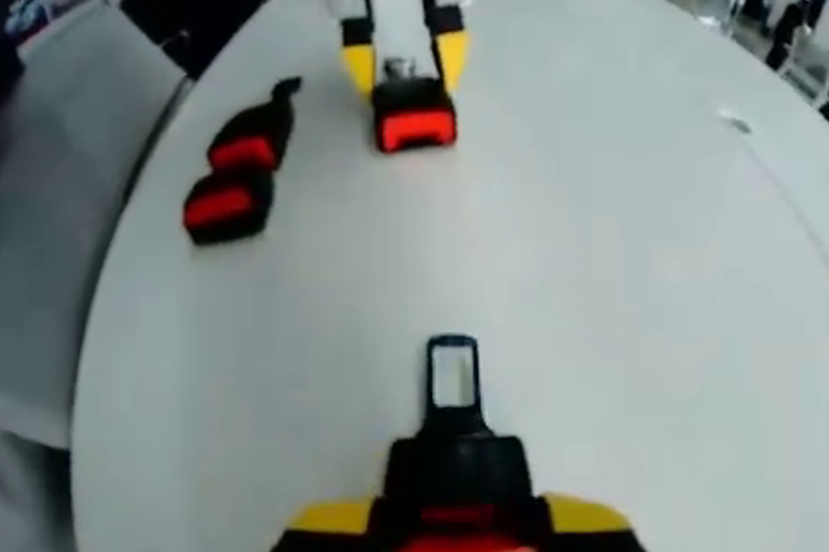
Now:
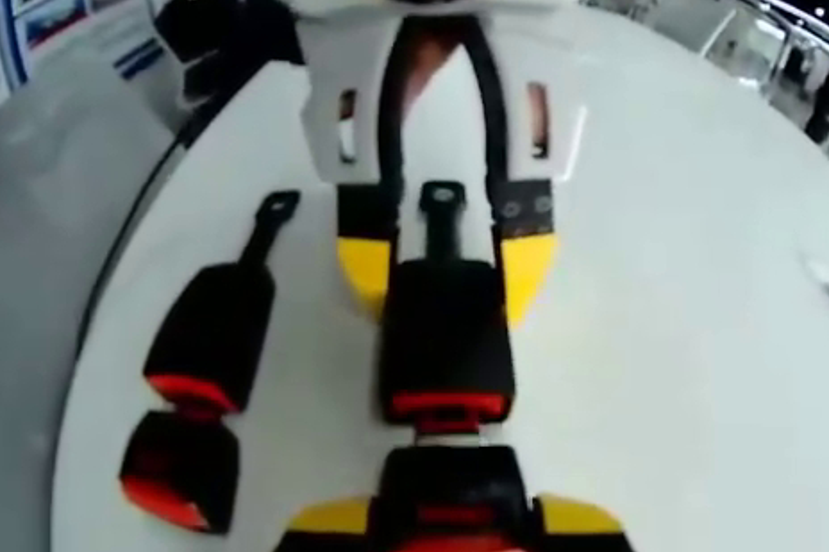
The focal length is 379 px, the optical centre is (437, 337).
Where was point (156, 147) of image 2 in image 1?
[172, 79]
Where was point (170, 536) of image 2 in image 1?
[209, 268]
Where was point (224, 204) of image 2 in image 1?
[238, 99]
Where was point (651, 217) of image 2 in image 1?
[558, 71]
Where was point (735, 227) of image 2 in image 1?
[636, 80]
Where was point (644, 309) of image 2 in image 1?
[550, 111]
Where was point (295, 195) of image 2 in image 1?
[298, 79]
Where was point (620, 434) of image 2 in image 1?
[538, 162]
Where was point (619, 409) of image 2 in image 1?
[534, 151]
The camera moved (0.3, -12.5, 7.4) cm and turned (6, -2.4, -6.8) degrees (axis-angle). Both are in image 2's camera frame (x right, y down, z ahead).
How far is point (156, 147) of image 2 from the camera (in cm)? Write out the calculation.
Same point in image 1: (172, 79)
Lens distortion: too large to triangulate
Depth by eye: about 25.3 cm
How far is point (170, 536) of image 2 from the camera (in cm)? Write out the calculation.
Same point in image 1: (209, 268)
Lens distortion: too large to triangulate
Depth by eye: about 12.2 cm
